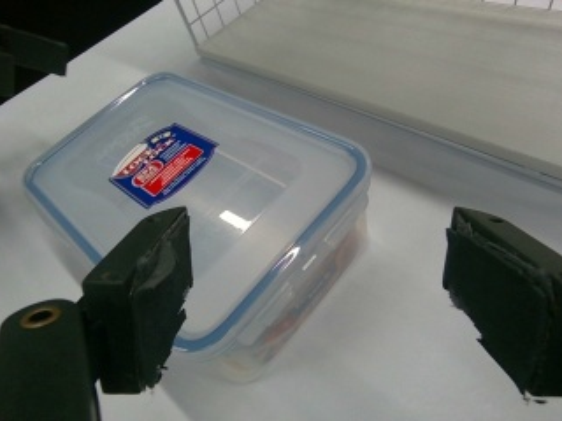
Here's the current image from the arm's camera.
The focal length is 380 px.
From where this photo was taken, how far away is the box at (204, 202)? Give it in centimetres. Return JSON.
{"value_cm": 18.2}
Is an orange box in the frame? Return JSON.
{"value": false}
